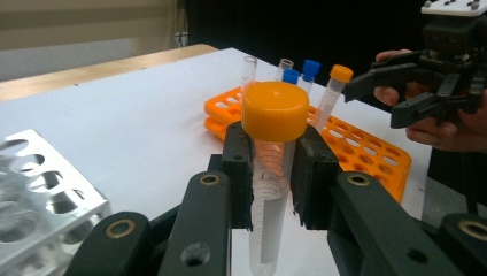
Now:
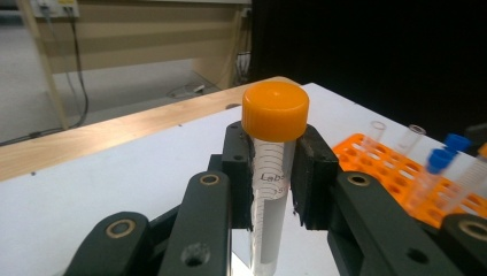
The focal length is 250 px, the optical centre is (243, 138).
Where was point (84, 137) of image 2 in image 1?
out of view
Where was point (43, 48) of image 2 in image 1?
out of view
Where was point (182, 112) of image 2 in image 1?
[85, 75]
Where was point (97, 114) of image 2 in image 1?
hidden
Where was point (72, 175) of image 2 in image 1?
out of view
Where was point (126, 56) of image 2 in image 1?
[46, 35]
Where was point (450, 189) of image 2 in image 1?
[317, 114]
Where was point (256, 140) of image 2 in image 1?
moved
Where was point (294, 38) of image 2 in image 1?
[230, 14]
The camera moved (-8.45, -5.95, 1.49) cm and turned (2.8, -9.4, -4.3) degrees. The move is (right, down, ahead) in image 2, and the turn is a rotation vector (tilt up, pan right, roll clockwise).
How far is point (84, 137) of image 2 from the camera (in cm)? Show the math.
Match in image 1: out of view, so can't triangulate
Depth by eye ≈ 39.0 cm
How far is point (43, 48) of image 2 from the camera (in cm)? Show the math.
Match in image 1: out of view, so can't triangulate
Depth by eye ≈ 120.0 cm
